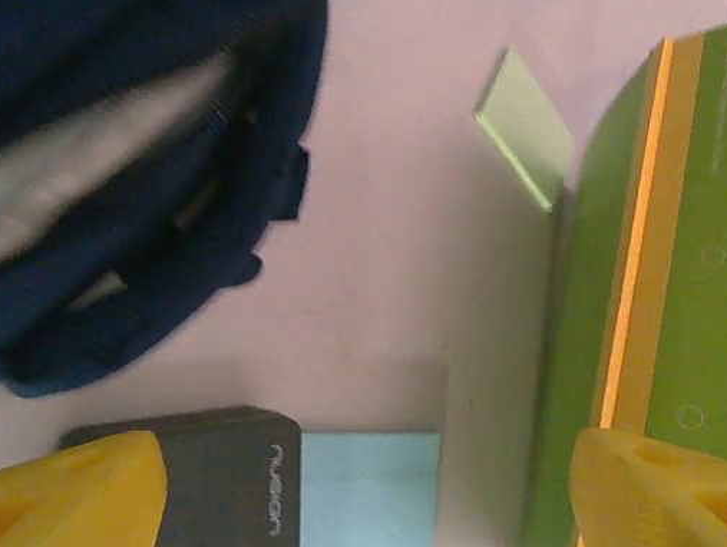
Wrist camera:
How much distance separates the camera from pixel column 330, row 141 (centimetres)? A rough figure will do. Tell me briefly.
Pixel column 330, row 141 lies at roughly 22 cm from the camera.
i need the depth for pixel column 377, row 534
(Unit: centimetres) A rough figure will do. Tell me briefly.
Measured from the camera, pixel column 377, row 534 is 23 cm away.
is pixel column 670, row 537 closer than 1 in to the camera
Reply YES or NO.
NO
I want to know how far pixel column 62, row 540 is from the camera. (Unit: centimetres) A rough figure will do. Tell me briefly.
The distance between the lens and pixel column 62, row 540 is 7 cm.
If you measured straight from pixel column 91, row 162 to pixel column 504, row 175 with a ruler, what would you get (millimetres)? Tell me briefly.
Between pixel column 91, row 162 and pixel column 504, row 175, the distance is 223 mm.
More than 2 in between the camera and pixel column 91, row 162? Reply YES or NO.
YES
